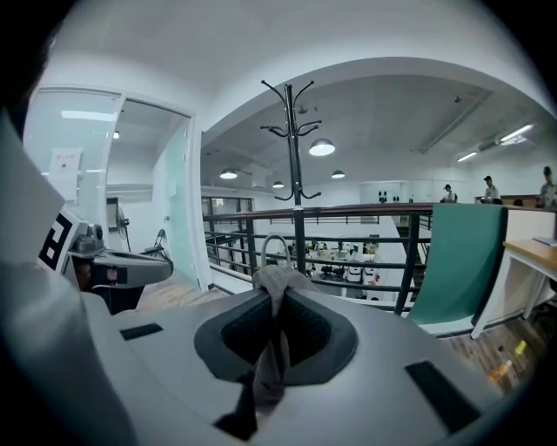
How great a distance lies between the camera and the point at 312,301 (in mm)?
79

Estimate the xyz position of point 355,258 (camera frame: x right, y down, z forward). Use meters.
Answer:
(3.658, 1.700, 5.657)

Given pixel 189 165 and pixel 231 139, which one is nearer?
pixel 189 165

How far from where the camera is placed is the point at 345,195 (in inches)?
214.93

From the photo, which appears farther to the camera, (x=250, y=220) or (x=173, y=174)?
(x=173, y=174)

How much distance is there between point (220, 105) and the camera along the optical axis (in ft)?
4.077

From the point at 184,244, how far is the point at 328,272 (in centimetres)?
596.0

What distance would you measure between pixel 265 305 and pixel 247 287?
154.3 cm

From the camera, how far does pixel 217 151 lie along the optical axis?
12.468 ft

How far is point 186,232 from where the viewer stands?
4.760 ft

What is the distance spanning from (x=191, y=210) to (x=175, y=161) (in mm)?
871

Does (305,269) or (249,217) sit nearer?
(305,269)

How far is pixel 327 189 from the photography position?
581.9cm

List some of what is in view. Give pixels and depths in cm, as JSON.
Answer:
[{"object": "cap", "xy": [276, 281], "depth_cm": 9.8}]

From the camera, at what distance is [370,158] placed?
4.104 metres

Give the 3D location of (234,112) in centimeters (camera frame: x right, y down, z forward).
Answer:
(-50.1, -124.1, 118.7)

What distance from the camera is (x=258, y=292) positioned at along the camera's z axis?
0.091m

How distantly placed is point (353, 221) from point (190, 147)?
6310mm
